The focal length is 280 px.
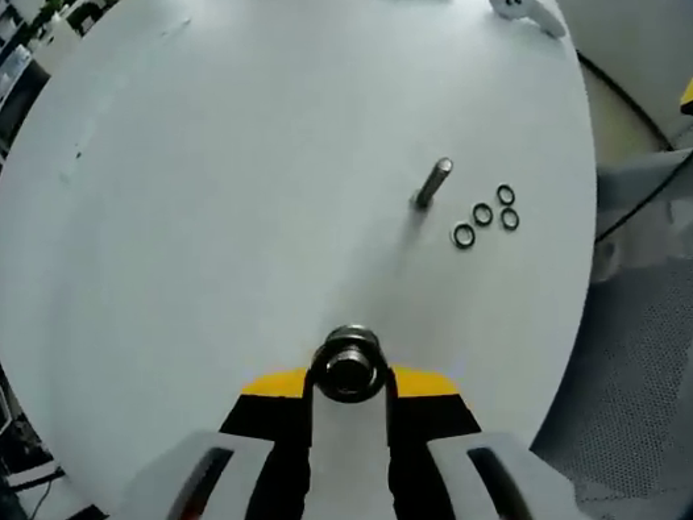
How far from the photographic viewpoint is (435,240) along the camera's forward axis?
0.191 meters

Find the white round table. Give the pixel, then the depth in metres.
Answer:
[236,162], 0.205 metres

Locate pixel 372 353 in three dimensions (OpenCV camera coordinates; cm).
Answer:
(1.2, 4.4, 12.6)

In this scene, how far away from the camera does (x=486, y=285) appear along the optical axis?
0.609 ft

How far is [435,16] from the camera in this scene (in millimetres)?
233

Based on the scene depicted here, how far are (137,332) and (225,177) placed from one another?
15.6cm

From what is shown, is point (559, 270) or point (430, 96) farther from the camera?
point (430, 96)

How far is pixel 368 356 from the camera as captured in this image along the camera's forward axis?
125 mm

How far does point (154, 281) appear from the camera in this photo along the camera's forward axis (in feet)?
0.629

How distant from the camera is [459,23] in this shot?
0.759ft

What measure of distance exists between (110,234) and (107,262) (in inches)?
1.08

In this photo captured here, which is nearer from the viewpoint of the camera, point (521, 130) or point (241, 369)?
point (241, 369)

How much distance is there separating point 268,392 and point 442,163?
0.132 meters

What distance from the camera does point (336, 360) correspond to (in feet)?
0.400

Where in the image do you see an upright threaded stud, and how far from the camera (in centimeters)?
(352, 369), 12.0 centimeters

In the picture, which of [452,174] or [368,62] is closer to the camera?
[452,174]

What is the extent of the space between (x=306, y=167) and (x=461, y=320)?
160 millimetres

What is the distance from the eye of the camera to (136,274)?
0.193 meters

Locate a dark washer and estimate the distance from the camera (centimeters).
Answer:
(351, 341), 12.8 centimeters

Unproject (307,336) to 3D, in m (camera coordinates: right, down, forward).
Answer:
(-0.026, 0.052, 0.184)
